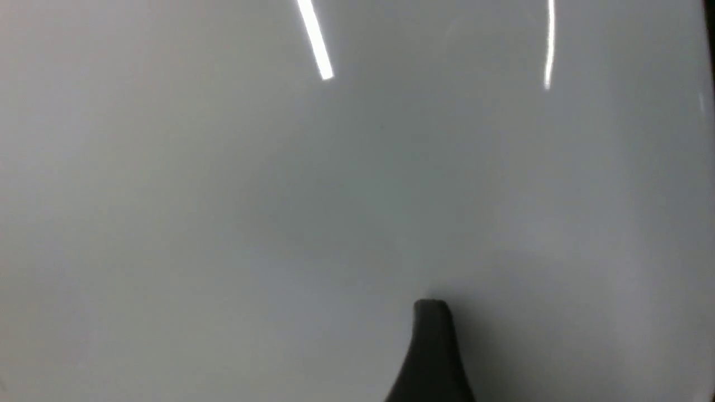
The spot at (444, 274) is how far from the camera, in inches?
Around 4.8 inches

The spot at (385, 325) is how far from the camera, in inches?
Around 5.1 inches

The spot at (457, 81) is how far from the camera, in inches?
Around 4.3 inches

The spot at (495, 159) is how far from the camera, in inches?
Around 4.4 inches

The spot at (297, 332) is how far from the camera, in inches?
Around 5.3 inches

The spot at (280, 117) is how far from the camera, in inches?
Around 4.7 inches

